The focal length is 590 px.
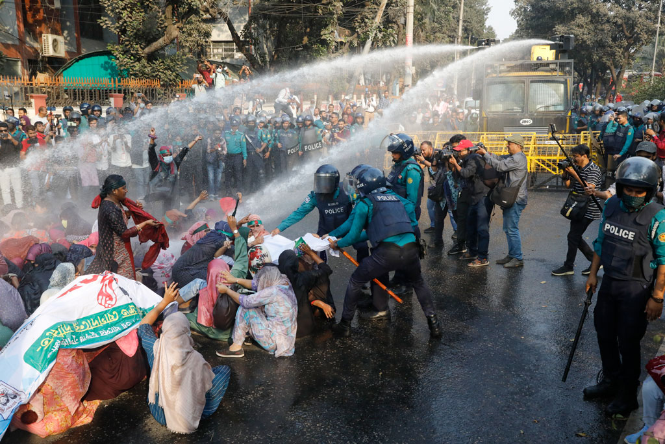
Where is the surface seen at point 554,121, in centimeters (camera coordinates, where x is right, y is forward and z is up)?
(626, 1662, 281)

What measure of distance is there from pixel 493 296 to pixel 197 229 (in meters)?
3.62

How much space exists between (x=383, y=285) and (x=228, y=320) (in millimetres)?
1625

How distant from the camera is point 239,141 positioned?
13039 mm

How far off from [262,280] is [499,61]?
50.3ft

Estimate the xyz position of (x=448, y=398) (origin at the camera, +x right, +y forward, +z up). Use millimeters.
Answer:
(907, 4625, -1382)

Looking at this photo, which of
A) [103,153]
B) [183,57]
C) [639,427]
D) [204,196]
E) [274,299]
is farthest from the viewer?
[183,57]

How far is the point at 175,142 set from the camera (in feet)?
41.1

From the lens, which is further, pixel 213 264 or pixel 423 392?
pixel 213 264

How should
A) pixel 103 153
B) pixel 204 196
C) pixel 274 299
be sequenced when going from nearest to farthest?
pixel 274 299 < pixel 204 196 < pixel 103 153

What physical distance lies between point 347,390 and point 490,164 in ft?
14.3

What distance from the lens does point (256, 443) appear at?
403 centimetres

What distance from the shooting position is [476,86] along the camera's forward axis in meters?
18.4

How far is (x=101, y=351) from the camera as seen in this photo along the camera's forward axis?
4.48 m

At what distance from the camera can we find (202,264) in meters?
6.28

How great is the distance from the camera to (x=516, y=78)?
16656 millimetres

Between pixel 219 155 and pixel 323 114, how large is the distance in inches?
176

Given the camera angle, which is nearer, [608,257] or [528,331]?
[608,257]

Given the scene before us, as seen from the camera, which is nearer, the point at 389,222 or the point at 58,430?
the point at 58,430

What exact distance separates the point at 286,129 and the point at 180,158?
392cm

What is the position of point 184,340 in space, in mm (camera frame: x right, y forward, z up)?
(-1011, 4043, -808)

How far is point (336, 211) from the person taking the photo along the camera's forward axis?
669 cm

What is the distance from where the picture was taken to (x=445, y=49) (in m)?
20.2
